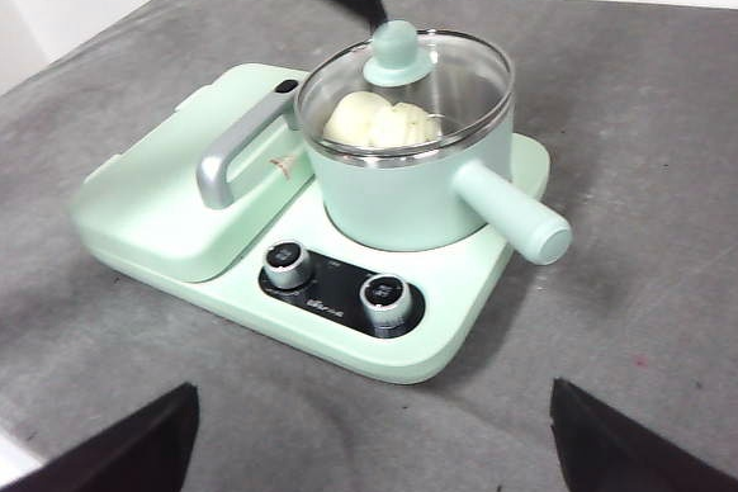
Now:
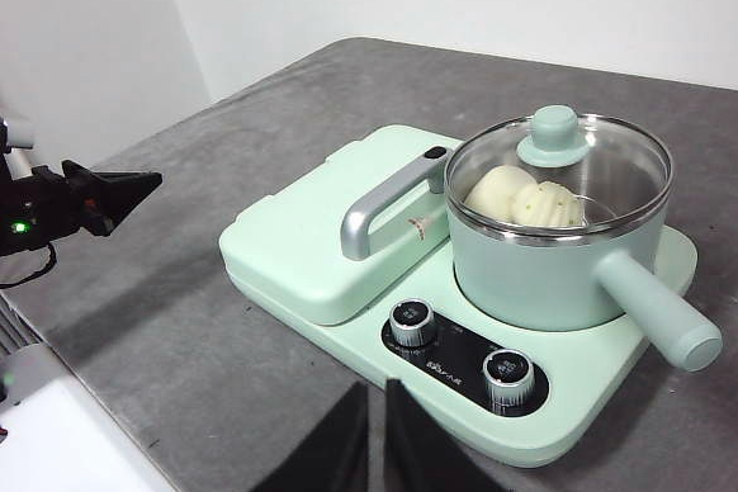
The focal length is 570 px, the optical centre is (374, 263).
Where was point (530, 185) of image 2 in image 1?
[384, 108]
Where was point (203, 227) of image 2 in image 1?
[53, 201]
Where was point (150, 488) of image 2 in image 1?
hidden
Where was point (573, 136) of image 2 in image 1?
[415, 52]
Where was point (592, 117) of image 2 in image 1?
[433, 32]
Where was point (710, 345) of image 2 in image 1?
[560, 237]
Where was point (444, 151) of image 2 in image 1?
[296, 84]
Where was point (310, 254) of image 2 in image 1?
[169, 210]
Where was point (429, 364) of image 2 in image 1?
[309, 302]
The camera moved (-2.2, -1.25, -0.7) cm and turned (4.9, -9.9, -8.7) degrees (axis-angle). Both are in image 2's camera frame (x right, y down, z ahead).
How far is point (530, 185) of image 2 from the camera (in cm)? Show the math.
In image 1: (384, 108)
Lens distortion: small
With the camera's turn undone = (384, 108) rotated by (-4.9, 9.9, 8.7) degrees = (502, 167)
Disparity in x = 502 − 530 = -28 px
Pixels from centre = 502 − 374 = 128 px
Depth = (focal length × move right − pixels from centre × move ahead) ÷ disparity = (570 × (-2.2) − 128 × (-0.7)) ÷ (-28) = (-1254 − (-89.6)) ÷ (-28) = -1164.4 ÷ (-28) = 41.6 cm
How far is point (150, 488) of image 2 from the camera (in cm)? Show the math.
In image 1: hidden, so can't triangulate
Estimated depth ≈ 43.6 cm
